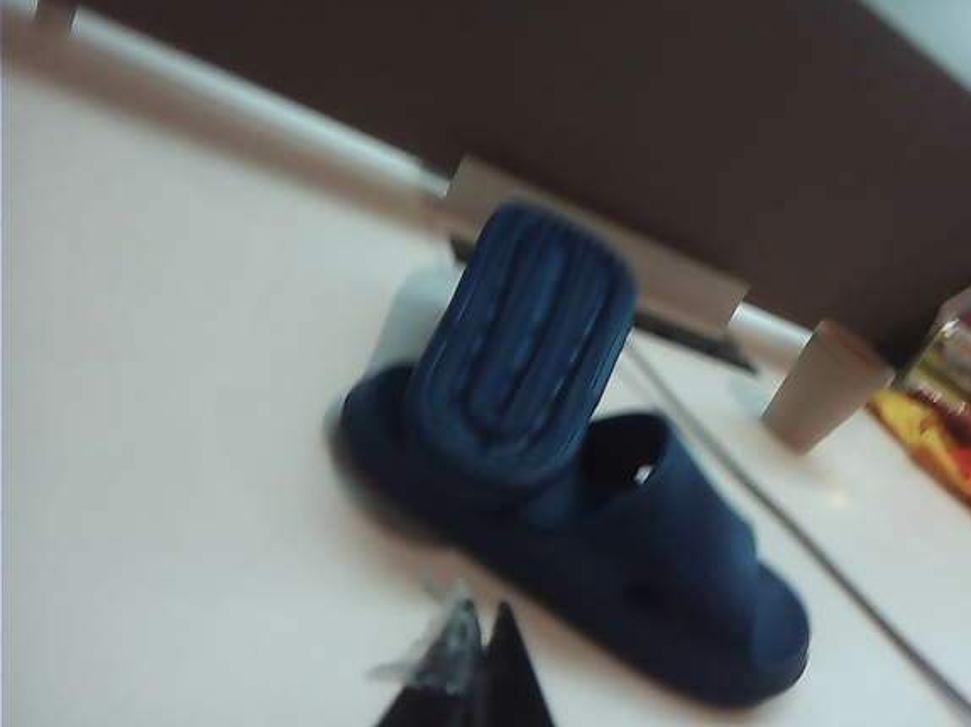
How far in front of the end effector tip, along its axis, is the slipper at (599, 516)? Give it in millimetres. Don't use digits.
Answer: Two hundred seventeen millimetres.
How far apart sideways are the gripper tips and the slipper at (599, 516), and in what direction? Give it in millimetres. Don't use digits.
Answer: Twenty-eight millimetres to the right.
